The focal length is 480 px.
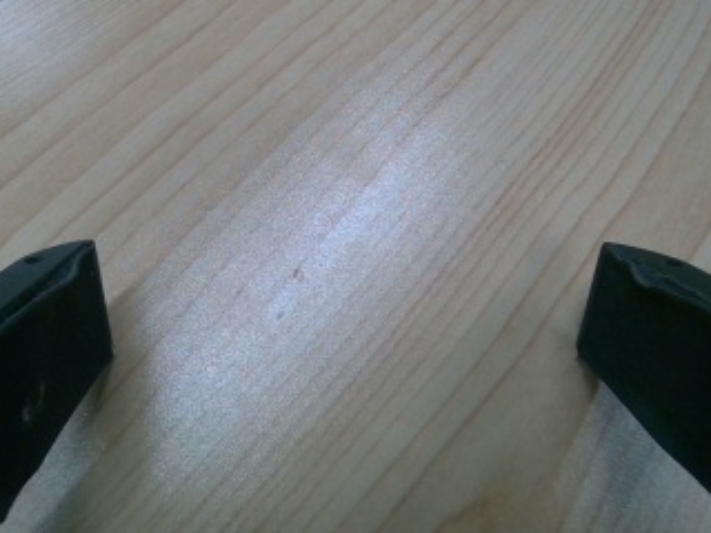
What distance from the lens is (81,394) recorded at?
0.242 ft

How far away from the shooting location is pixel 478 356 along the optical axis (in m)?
0.100

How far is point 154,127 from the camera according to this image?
4.49 inches

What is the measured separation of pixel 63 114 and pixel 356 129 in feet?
0.239

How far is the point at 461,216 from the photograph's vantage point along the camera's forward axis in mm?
112

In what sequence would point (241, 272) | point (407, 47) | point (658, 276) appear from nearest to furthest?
point (658, 276) < point (241, 272) < point (407, 47)

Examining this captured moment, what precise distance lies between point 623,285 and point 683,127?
0.073 metres

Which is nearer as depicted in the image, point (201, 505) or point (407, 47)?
point (201, 505)

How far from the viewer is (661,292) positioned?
0.074 meters

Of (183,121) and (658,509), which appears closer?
(658,509)

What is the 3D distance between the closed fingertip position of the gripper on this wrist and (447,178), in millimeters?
32

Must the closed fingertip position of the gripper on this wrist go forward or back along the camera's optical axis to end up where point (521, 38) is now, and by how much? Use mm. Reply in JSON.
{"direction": "forward", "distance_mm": 24}

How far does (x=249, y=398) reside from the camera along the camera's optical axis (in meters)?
0.092

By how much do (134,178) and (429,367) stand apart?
0.078 meters

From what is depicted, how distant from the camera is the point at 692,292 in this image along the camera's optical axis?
0.228 feet

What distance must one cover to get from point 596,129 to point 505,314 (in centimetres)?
5.7

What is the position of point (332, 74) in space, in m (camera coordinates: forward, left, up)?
(0.125, 0.006, 0.050)

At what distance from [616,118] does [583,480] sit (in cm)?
8.8

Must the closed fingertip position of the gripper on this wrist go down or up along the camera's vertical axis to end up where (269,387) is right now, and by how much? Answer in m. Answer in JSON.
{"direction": "down", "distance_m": 0.022}

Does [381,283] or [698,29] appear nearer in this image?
[381,283]

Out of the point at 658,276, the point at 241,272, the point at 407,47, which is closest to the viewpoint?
the point at 658,276

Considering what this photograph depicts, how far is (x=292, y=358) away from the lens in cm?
9.6

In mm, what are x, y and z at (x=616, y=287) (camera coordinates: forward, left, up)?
(82, -42, -3)

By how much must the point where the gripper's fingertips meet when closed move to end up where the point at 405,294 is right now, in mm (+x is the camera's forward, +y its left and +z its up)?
(-8, -10, -4)

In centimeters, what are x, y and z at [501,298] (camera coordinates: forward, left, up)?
(10.6, -3.1, -0.7)

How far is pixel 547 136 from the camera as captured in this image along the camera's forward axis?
0.405ft

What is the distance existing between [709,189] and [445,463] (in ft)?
0.301
